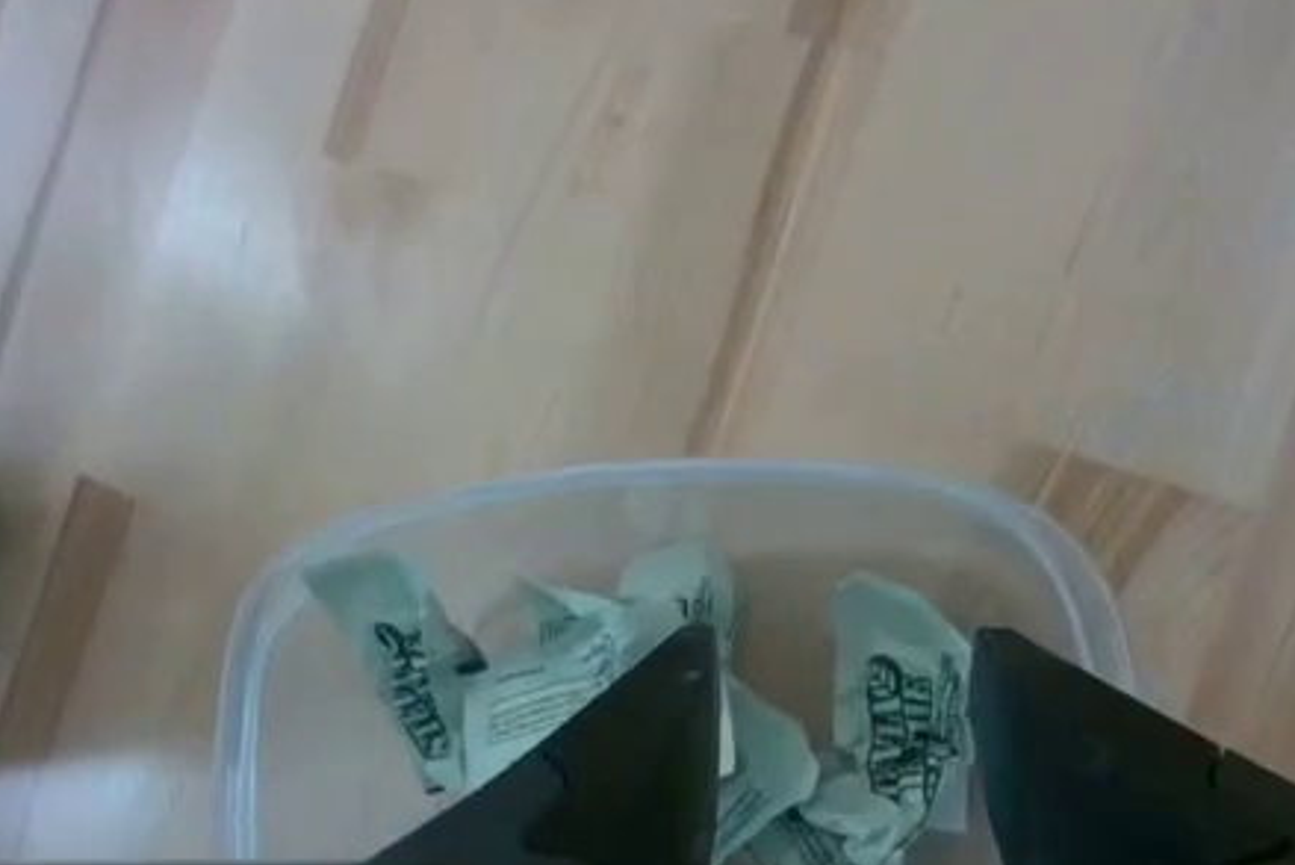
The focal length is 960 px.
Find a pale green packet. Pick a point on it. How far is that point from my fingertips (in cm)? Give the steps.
Where the fingertips would meet: pixel (849, 669), depth ~ 11.0 cm
Pale green packet: pixel (370, 586), depth ~ 16.4 cm
Forward = object depth - fingertip depth = 16.4 - 11.0 = 5.4 cm
Right of the fingertips ~ -7.8 cm
Down from the fingertips ~ -0.5 cm
Straight-line distance = sqrt(forward**2 + right**2 + down**2) = sqrt(5.4**2 + (-7.8)**2 + (-0.5)**2) = 9.5 cm
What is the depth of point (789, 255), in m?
0.186
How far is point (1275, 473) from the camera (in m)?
0.155
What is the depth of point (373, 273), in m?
0.220
